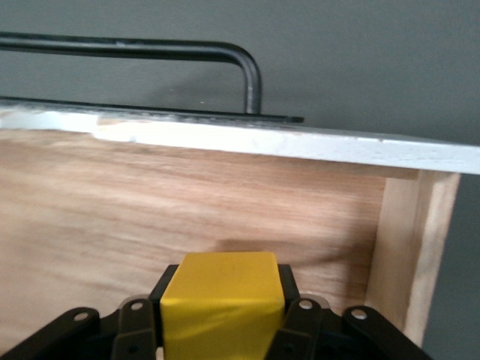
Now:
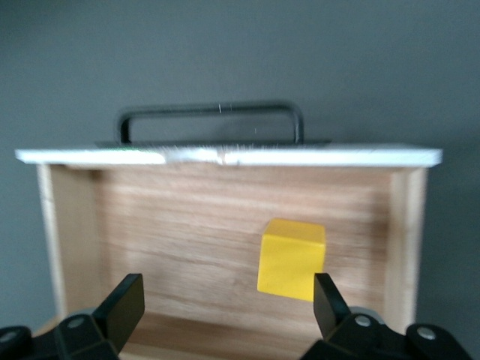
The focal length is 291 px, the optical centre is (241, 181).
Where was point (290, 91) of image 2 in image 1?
[253, 51]
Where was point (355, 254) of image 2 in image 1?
[322, 288]
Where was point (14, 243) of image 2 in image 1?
out of view
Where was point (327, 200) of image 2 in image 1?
[290, 210]
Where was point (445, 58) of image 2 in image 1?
[457, 28]
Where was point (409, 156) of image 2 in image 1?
[444, 154]
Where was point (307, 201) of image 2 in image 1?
[260, 209]
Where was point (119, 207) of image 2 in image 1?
out of view
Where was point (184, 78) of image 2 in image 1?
[107, 18]
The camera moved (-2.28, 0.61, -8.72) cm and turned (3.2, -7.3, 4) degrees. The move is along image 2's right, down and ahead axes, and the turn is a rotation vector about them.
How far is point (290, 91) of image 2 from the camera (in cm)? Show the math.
Same point in image 1: (253, 51)
Lens distortion: small
With the camera's turn undone = (253, 51) rotated by (-3.2, 7.3, -4) degrees = (281, 67)
Shift in y = 67 - 91 = -24 px
Pixels from centre = 67 - 181 = -114 px
Depth = (focal length * move down - pixels from centre * move ahead) / shift = (291 * 0.61 - (-114) * (-8.72)) / (-24) = (177.51 - 994.08) / (-24) = -816.57 / (-24) = 34.0 cm
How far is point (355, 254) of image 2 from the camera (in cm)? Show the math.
Same point in image 1: (322, 288)
Lens distortion: small
With the camera's turn undone = (322, 288) rotated by (-3.2, 7.3, -4) degrees = (375, 305)
Shift in y = 305 - 254 = 51 px
Pixels from centre = 305 - 181 = 124 px
Depth = (focal length * move down - pixels from centre * move ahead) / shift = (291 * 0.61 - 124 * (-8.72)) / 51 = (177.51 - (-1081.28)) / 51 = 1258.79 / 51 = 24.7 cm
